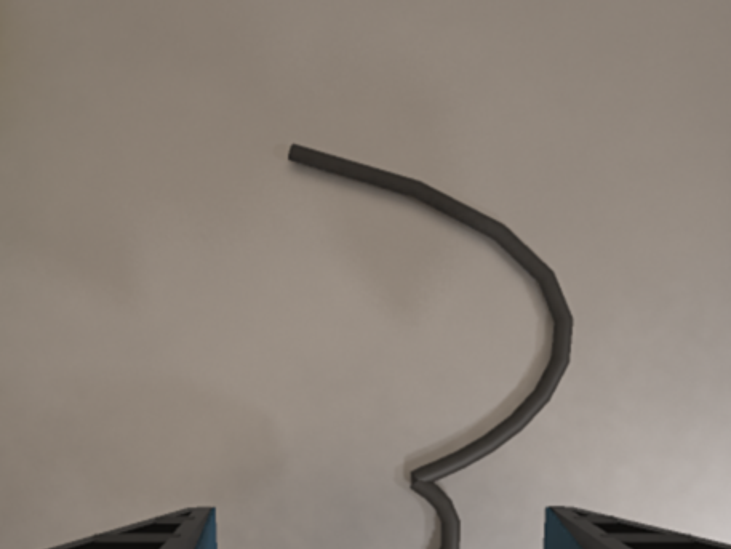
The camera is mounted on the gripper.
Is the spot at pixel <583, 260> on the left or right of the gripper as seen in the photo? right
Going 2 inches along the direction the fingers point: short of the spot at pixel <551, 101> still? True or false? True
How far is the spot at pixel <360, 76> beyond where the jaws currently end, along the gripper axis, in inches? 4
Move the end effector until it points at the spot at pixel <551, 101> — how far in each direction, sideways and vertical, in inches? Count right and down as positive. 2, -4
